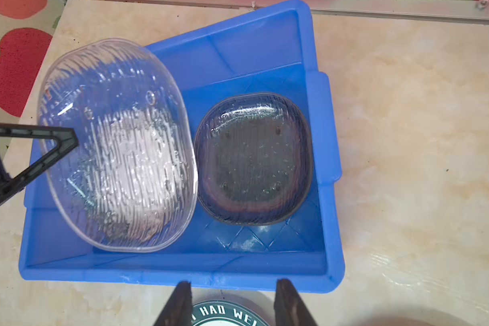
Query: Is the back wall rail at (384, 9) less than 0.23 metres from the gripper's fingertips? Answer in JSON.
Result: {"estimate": false}
